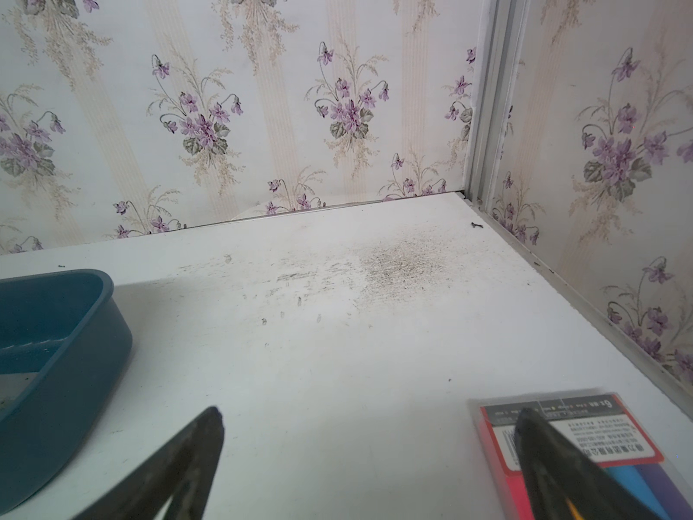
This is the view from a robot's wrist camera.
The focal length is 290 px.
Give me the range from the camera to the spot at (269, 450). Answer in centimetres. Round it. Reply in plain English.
In this image, the depth of the spot at (269, 450) is roughly 20cm.
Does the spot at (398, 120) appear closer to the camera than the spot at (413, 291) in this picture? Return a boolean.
False
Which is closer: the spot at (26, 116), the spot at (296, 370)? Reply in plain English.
Measured from the camera, the closer of the spot at (26, 116) and the spot at (296, 370) is the spot at (296, 370).
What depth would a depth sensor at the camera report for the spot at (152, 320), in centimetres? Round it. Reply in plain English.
The camera sees the spot at (152, 320) at a depth of 31cm.
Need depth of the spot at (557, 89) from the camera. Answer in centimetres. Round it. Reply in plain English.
The camera depth at the spot at (557, 89) is 34cm.
